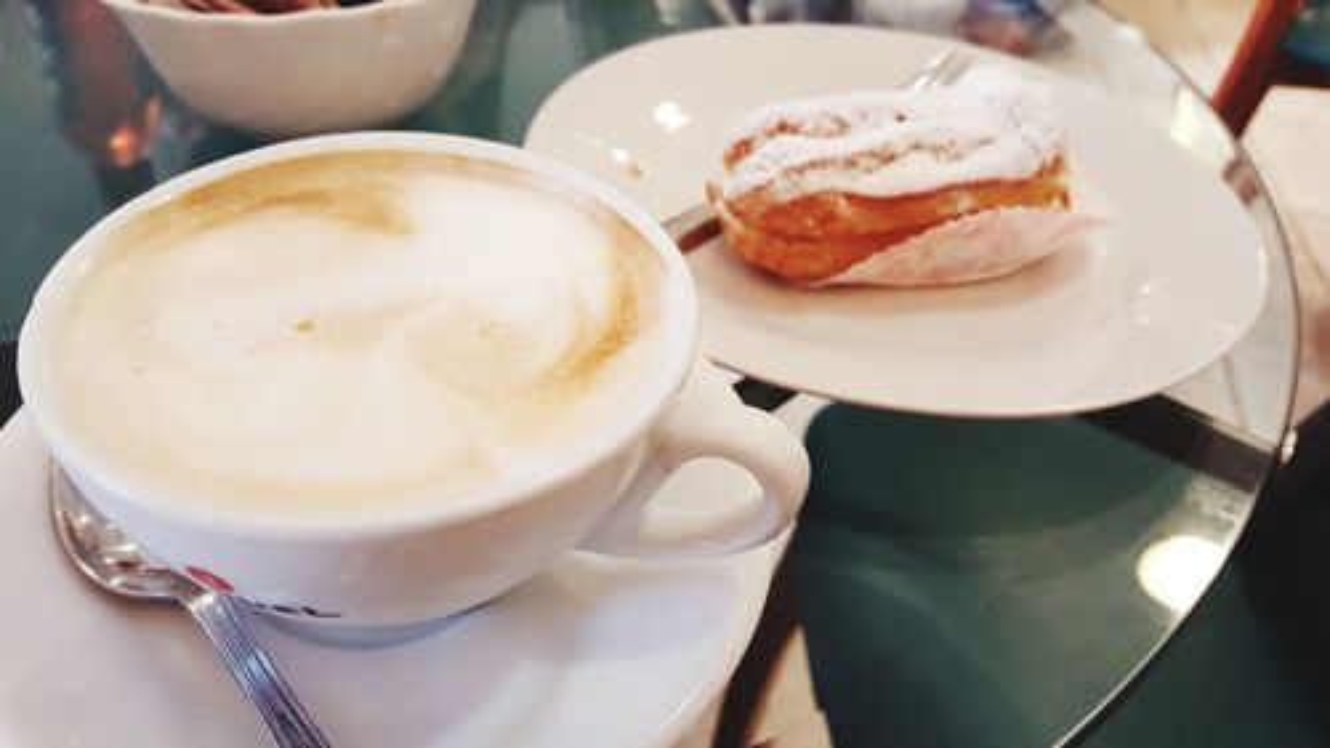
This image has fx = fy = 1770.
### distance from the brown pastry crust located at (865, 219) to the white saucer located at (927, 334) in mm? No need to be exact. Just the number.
30

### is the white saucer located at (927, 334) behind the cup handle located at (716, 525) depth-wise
Yes.

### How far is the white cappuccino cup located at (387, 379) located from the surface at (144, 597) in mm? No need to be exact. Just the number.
57

